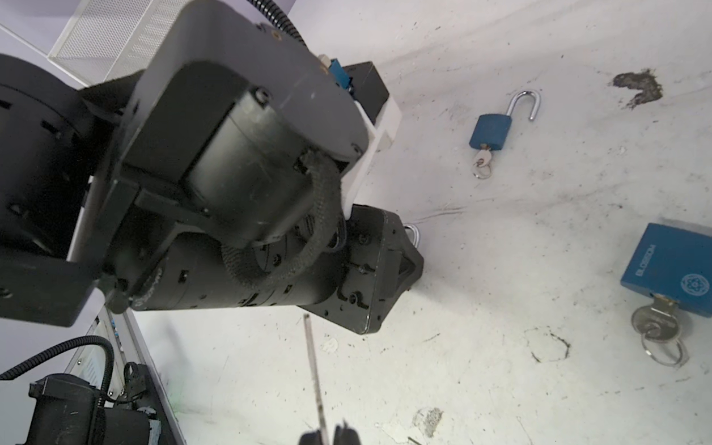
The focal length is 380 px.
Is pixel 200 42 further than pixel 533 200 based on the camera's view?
No

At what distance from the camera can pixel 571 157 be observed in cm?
27.3

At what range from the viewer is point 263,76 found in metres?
0.107

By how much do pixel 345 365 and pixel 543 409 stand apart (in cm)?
14.3

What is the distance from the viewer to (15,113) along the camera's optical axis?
111 mm

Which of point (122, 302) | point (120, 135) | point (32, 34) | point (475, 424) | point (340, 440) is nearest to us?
point (340, 440)

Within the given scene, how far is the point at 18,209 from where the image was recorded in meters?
0.104

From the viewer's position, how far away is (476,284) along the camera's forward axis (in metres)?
0.275

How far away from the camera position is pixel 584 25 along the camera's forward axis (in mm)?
308

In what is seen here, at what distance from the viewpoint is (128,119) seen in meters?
0.117

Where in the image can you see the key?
[314,369]

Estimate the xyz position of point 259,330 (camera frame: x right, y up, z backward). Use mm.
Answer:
(-100, -103, -382)

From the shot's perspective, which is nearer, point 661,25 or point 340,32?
point 661,25

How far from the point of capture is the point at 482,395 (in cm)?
24.5

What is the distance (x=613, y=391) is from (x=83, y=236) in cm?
25.7

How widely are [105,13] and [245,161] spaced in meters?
0.537

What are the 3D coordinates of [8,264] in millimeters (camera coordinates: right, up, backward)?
(-100, -11, -102)

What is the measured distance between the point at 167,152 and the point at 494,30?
0.336 meters
